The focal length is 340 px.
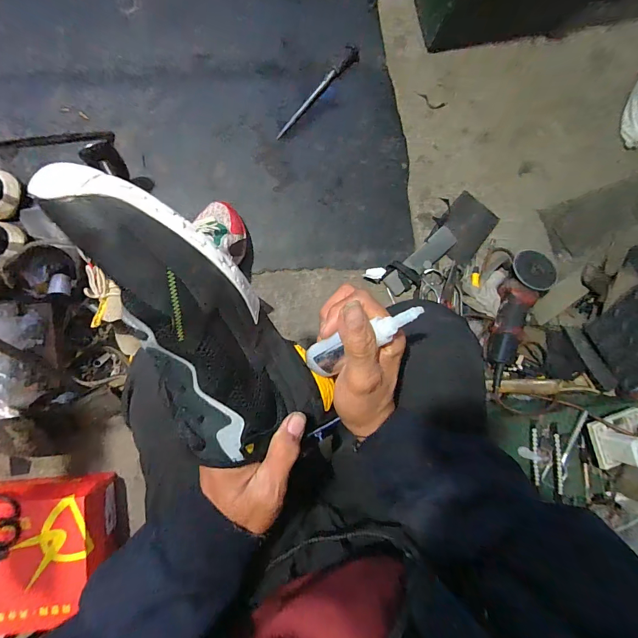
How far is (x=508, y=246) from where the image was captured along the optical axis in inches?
33.37

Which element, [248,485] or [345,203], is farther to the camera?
[345,203]

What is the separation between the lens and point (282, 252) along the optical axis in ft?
2.451

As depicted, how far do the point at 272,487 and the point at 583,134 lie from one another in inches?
39.96

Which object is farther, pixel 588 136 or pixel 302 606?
pixel 588 136

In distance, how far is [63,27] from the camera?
0.667 m

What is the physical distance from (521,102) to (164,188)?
0.813 meters

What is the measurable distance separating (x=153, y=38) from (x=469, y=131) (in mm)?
690

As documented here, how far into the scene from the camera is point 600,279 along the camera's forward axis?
2.448 ft

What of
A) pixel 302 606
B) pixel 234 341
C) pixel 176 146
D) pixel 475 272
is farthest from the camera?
pixel 475 272

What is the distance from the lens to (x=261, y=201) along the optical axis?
2.436 ft

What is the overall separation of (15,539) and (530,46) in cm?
133.9

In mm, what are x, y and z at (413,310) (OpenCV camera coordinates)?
(69, -6, 250)

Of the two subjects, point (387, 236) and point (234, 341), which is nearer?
point (234, 341)

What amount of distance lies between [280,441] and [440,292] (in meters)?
0.607

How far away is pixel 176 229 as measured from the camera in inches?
7.39

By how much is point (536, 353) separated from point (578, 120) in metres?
0.573

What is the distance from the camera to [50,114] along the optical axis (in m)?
0.668

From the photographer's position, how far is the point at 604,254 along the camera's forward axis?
2.559ft

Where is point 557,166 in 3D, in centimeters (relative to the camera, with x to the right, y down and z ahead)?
(55.5, -35.7, 80.2)

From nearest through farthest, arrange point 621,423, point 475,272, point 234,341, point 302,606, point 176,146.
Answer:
point 234,341 < point 302,606 < point 621,423 < point 176,146 < point 475,272

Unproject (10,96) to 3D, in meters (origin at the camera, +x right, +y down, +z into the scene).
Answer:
(-0.590, -0.426, 0.658)

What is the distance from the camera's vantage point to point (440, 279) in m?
0.775
